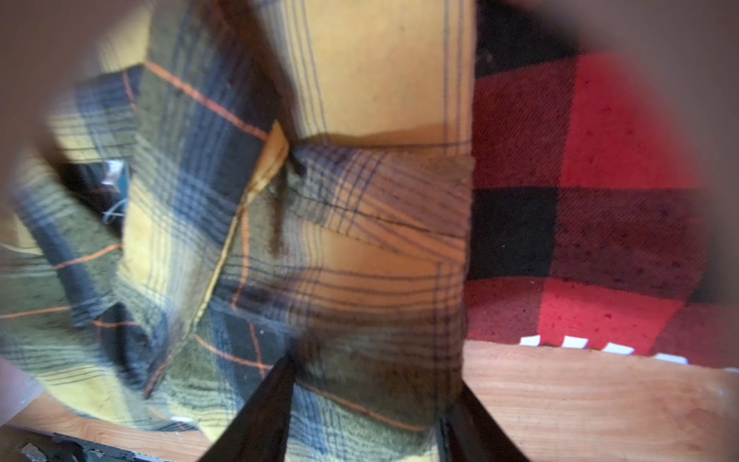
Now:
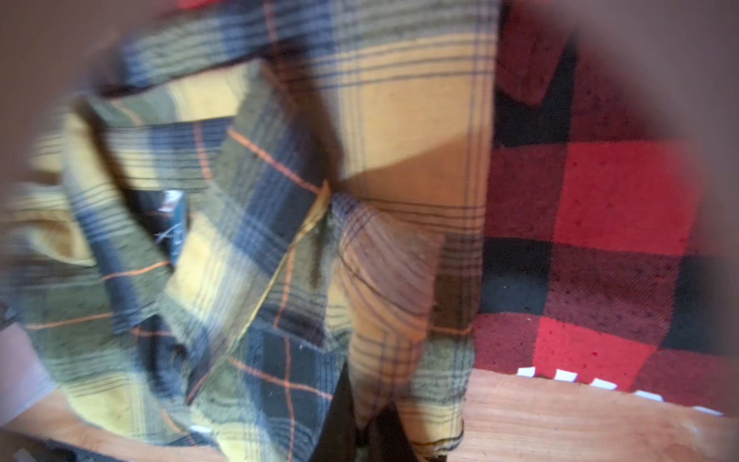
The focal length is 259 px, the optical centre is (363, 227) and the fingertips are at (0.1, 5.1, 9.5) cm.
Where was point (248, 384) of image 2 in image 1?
[222, 369]
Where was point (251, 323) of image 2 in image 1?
[208, 304]
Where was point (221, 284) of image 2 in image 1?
[171, 261]
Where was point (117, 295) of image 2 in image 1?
[73, 286]
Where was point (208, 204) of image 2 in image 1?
[140, 164]
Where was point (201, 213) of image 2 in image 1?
[135, 177]
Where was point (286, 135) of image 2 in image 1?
[215, 61]
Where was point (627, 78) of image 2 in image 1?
out of view
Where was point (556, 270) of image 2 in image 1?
[563, 221]
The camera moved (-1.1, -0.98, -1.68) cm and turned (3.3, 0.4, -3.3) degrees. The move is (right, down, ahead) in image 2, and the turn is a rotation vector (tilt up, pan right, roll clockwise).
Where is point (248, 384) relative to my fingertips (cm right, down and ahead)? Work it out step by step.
In image 1: (222, 369)
Lens distortion: small
Corrected for the turn = (222, 369) rotated by (-3.3, -0.4, 3.3) degrees = (206, 381)
Parallax in x = 206 - 248 = -42 px
Pixels from centre = 206 - 363 = -157 px
Depth = (focal length * move right - pixels from centre * move ahead) / parallax = (259 * (-1.1) - (-157) * (-1.68)) / (-42) = (-284.9 - 263.76) / (-42) = -548.66 / (-42) = 13.1 cm
Right of the camera: about -5.8 cm
Down from the camera: about 7.4 cm
Offset = (right, down, depth) - fingertips = (-5.8, 7.4, 13.1) - (0.1, 5.1, 9.5) = (-5.9, 2.3, 3.6) cm
Would closing now pinch that exact spot? no
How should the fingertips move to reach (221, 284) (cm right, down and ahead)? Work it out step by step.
In image 1: (171, 261)
Lens distortion: small
Corrected for the turn = (171, 261) rotated by (-3.3, -0.4, 3.3) degrees = (165, 265)
Parallax in x = 165 - 221 = -56 px
Pixels from centre = 165 - 363 = -198 px
Depth = (focal length * move right - pixels from centre * move ahead) / parallax = (259 * (-1.1) - (-198) * (-1.68)) / (-56) = (-284.9 - 332.64) / (-56) = -617.54 / (-56) = 11.0 cm
Right of the camera: about -6.0 cm
Down from the camera: about 2.2 cm
Offset = (right, down, depth) - fingertips = (-6.0, 2.2, 11.0) - (0.1, 5.1, 9.5) = (-6.1, -2.9, 1.5) cm
Would closing now pinch that exact spot? no
